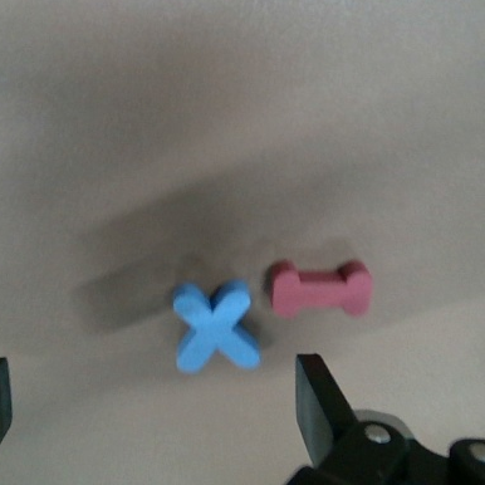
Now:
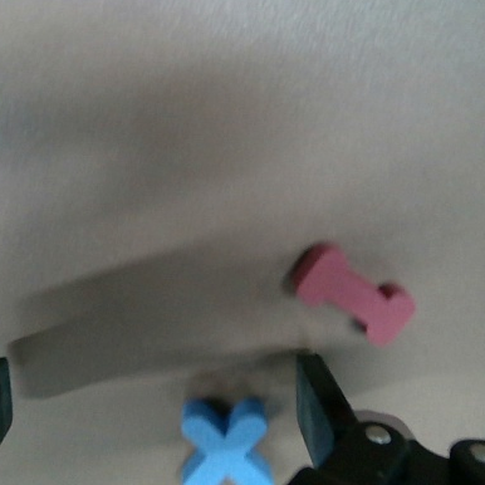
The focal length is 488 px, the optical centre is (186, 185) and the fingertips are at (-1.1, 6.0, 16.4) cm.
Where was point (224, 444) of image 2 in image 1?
[213, 319]
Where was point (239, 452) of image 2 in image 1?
[226, 326]
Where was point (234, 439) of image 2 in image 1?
[221, 313]
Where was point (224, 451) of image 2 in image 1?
[213, 325]
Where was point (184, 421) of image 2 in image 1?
[175, 301]
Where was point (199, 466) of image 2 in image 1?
[191, 339]
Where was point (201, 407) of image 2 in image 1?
[190, 289]
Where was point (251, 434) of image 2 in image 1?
[237, 308]
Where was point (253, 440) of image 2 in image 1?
[238, 313]
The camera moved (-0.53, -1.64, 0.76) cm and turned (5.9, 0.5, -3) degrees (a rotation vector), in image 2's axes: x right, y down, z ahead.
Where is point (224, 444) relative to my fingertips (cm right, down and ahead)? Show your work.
In image 1: (213, 319)
Lens distortion: small
Corrected for the turn = (213, 319) rotated by (-5.9, -0.5, 3) degrees = (201, 376)
Disparity in y = 376 - 444 = -68 px
Pixels from centre = 376 - 185 = 191 px
Depth = (focal length * move down - pixels from centre * move ahead) / disparity = (488 * (-1.64) - 191 * 0.76) / (-68) = (-800.32 - 145.16) / (-68) = -945.48 / (-68) = 13.9 cm
Right of the camera = (x - centre x) * depth / focal length = (224 - 186) * 13.9 / 488 = 1.1 cm
Down from the camera = (y - centre y) * depth / focal length = (444 - 185) * 13.9 / 488 = 7.4 cm
From the fingertips = (right, down, depth) - fingertips = (1.1, 7.4, 13.9) - (-1.1, 6.0, 16.4) = (2.2, 1.4, -2.5) cm
If I closed now, would that point be between the fingertips? maybe
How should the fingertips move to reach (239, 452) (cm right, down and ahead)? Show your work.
In image 1: (226, 326)
Lens distortion: small
Corrected for the turn = (226, 326) rotated by (-5.9, -0.5, 3) degrees = (214, 384)
Disparity in y = 384 - 452 = -68 px
Pixels from centre = 384 - 185 = 199 px
Depth = (focal length * move down - pixels from centre * move ahead) / disparity = (488 * (-1.64) - 199 * 0.76) / (-68) = (-800.32 - 151.24) / (-68) = -951.56 / (-68) = 14.0 cm
Right of the camera = (x - centre x) * depth / focal length = (239 - 186) * 14.0 / 488 = 1.5 cm
Down from the camera = (y - centre y) * depth / focal length = (452 - 185) * 14.0 / 488 = 7.7 cm
From the fingertips = (right, down, depth) - fingertips = (1.5, 7.7, 14.0) - (-1.1, 6.0, 16.4) = (2.6, 1.7, -2.4) cm
If I closed now, would that point be between the fingertips? maybe
